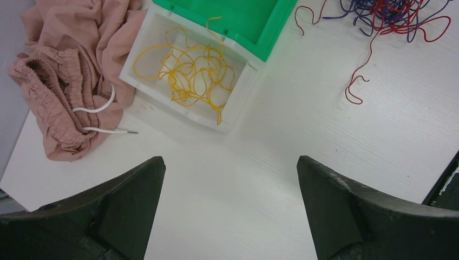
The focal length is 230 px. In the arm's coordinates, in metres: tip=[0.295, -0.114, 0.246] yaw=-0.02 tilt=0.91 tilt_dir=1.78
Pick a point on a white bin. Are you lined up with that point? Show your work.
White bin: at (163, 20)
Spot straight below the gripper: (271, 141)
Error right in the picture ≈ -0.154 m
Error up in the picture ≈ 0.183 m
Picture right, in the arm's axes = (cos(yaw), sin(yaw)) = (cos(-0.02), sin(-0.02)) = (1.000, -0.020)
Picture up, in the arm's axes = (-sin(yaw), cos(yaw)) = (0.020, 1.000)
Move = error right × picture right + error up × picture up = -0.154 × (1.000, -0.020) + 0.183 × (0.020, 1.000) = (-0.150, 0.186) m
New position = tip + move = (0.295, -0.114) + (-0.150, 0.186) = (0.145, 0.072) m
Length of the move = √((-0.150)² + 0.186²) = 0.239 m
Lined up (within 0.02 m)? 0.239 ≥ 0.02, so no
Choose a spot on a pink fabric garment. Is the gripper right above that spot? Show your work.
Pink fabric garment: at (82, 32)
Spot straight below the gripper: (271, 141)
Error right in the picture ≈ -0.306 m
Error up in the picture ≈ 0.182 m
Picture right, in the arm's axes = (cos(yaw), sin(yaw)) = (cos(-0.02), sin(-0.02)) = (1.000, -0.020)
Picture up, in the arm's axes = (-sin(yaw), cos(yaw)) = (0.020, 1.000)
Move = error right × picture right + error up × picture up = -0.306 × (1.000, -0.020) + 0.182 × (0.020, 1.000) = (-0.302, 0.188) m
New position = tip + move = (0.295, -0.114) + (-0.302, 0.188) = (-0.007, 0.074) m
Length of the move = √((-0.302)² + 0.188²) = 0.356 m
Lined up (within 0.02 m)? 0.356 ≥ 0.02, so no
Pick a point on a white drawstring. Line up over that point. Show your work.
White drawstring: at (104, 106)
Spot straight below the gripper: (271, 141)
Error right in the picture ≈ -0.271 m
Error up in the picture ≈ 0.058 m
Picture right, in the arm's axes = (cos(yaw), sin(yaw)) = (cos(-0.02), sin(-0.02)) = (1.000, -0.020)
Picture up, in the arm's axes = (-sin(yaw), cos(yaw)) = (0.020, 1.000)
Move = error right × picture right + error up × picture up = -0.271 × (1.000, -0.020) + 0.058 × (0.020, 1.000) = (-0.270, 0.063) m
New position = tip + move = (0.295, -0.114) + (-0.270, 0.063) = (0.025, -0.051) m
Length of the move = √((-0.270)² + 0.063²) = 0.277 m
Lined up to begin with (within 0.02 m)? 0.277 ≥ 0.02, so no
